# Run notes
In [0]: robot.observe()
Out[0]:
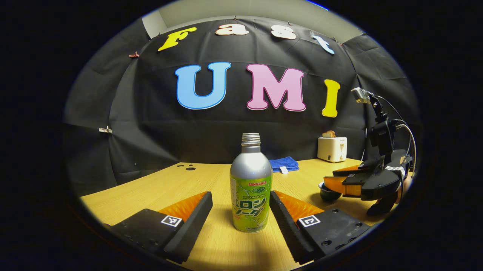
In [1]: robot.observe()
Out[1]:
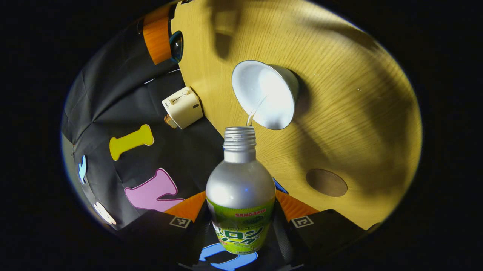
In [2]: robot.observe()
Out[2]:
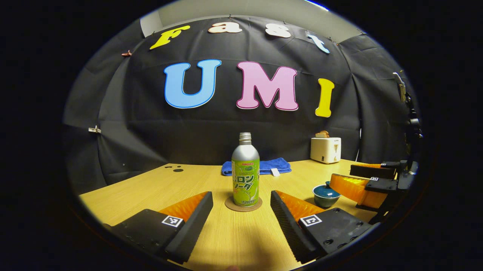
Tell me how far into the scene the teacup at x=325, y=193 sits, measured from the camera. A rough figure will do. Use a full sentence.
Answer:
Seen from the camera, the teacup at x=325, y=193 lies at a depth of 18 cm.
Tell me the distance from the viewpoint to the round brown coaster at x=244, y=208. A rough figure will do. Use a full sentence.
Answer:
The image puts the round brown coaster at x=244, y=208 at a depth of 24 cm.
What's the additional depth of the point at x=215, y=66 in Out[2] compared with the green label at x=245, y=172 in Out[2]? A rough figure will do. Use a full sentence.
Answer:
Relative to the green label at x=245, y=172 in Out[2], the point at x=215, y=66 in Out[2] is further back by 28 cm.
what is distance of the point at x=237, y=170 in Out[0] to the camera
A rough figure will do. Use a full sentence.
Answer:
The camera depth at the point at x=237, y=170 in Out[0] is 15 cm.
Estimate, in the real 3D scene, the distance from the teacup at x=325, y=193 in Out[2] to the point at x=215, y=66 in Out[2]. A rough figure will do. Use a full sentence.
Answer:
The 3D distance between the teacup at x=325, y=193 in Out[2] and the point at x=215, y=66 in Out[2] comes to 72 cm.
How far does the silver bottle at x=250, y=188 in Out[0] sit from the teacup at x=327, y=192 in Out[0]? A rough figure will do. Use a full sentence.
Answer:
The vector from the teacup at x=327, y=192 in Out[0] to the silver bottle at x=250, y=188 in Out[0] has a length of 20 cm.
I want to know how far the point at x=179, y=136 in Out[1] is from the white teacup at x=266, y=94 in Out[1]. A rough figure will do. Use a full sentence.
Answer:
The direct distance between the point at x=179, y=136 in Out[1] and the white teacup at x=266, y=94 in Out[1] works out to 57 cm.
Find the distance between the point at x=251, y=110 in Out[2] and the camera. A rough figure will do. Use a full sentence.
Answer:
The depth of the point at x=251, y=110 in Out[2] is 60 cm.
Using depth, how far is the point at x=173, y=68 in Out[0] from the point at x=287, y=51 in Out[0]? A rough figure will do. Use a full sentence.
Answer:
The direct distance between the point at x=173, y=68 in Out[0] and the point at x=287, y=51 in Out[0] works out to 73 cm.
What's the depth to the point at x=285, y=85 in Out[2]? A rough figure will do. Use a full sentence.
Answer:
The z-distance from the camera to the point at x=285, y=85 in Out[2] is 58 cm.
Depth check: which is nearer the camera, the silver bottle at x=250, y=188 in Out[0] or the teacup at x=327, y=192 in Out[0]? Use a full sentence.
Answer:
In the depth comparison of the silver bottle at x=250, y=188 in Out[0] and the teacup at x=327, y=192 in Out[0], the closer one is the silver bottle.
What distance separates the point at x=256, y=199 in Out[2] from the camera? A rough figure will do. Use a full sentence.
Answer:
The camera sees the point at x=256, y=199 in Out[2] at a depth of 25 cm.
